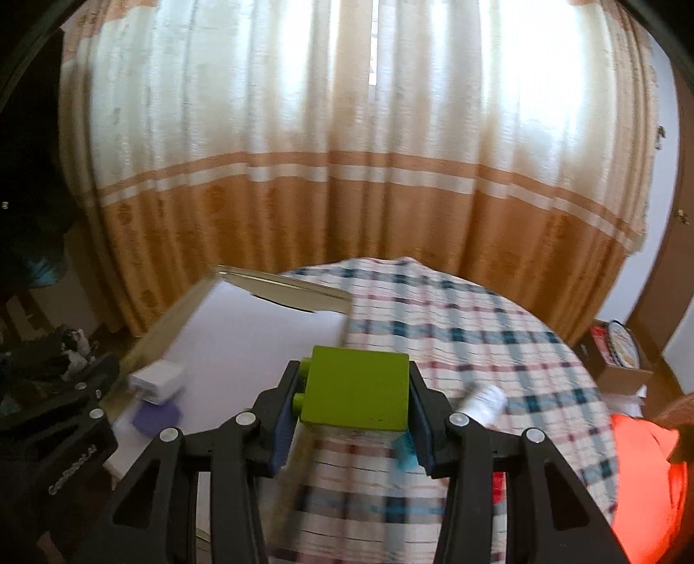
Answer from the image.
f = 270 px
What's the distance to the spot at x=473, y=250 from the camera position?
approx. 58.9cm
For the spot at x=253, y=248 and the spot at x=351, y=498, whose distance to the camera is larger?
the spot at x=253, y=248
How far is the spot at x=301, y=295 from me, looking through this camera?
approx. 33.4cm
Which is at less depth: the spot at x=303, y=368 or the spot at x=465, y=88?
the spot at x=303, y=368
Looking at this photo, what's the depth of the spot at x=314, y=85?
approx. 41.0cm
